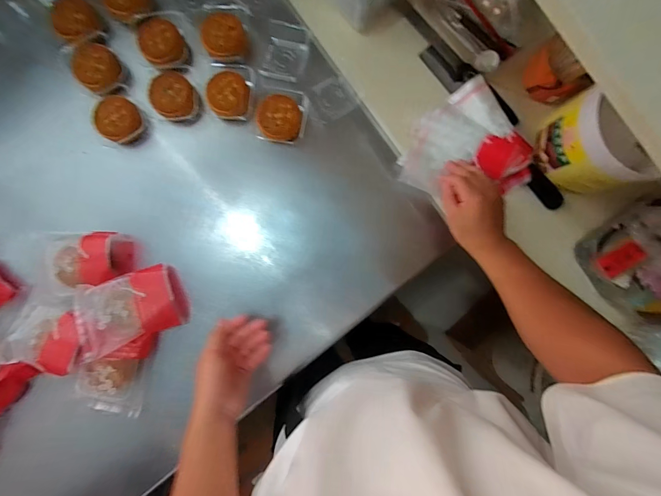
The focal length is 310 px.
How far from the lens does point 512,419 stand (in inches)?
12.62

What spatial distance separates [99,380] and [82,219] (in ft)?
0.822

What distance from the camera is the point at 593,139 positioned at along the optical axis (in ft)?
1.229

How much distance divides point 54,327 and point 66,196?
20.0cm

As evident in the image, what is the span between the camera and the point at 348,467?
25.3cm

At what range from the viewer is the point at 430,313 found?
4.336ft

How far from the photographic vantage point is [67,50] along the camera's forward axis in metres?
0.473

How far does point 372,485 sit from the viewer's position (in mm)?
225

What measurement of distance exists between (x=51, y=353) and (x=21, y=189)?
0.257 m

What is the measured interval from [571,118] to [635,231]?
0.684 ft

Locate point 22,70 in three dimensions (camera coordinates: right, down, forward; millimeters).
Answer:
(-551, -317, 546)

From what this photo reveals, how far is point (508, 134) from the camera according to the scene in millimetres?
445

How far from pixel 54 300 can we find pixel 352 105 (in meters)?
0.542

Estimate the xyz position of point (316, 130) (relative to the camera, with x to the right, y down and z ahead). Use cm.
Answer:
(-2.3, -19.2, 49.7)

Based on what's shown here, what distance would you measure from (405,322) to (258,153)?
974 millimetres

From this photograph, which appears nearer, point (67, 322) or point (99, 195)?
point (67, 322)

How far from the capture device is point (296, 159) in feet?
1.628

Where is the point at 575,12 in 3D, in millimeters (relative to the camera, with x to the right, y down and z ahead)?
(182, -175, 227)

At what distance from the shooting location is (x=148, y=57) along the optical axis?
0.469m
